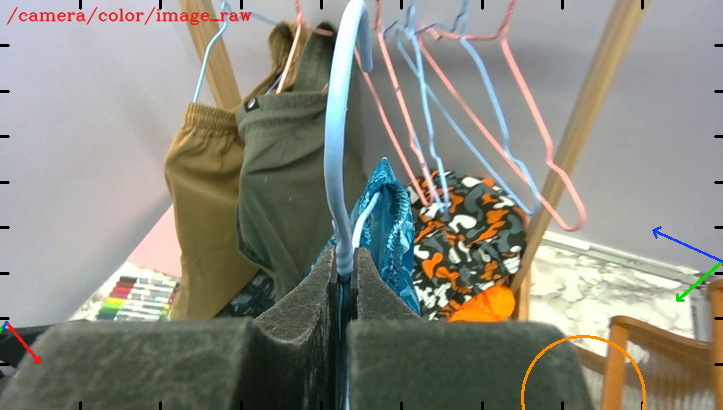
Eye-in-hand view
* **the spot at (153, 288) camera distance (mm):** 768
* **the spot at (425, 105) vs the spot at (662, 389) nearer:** spot at (662, 389)
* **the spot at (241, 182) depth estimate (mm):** 391
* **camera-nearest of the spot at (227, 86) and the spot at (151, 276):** spot at (227, 86)
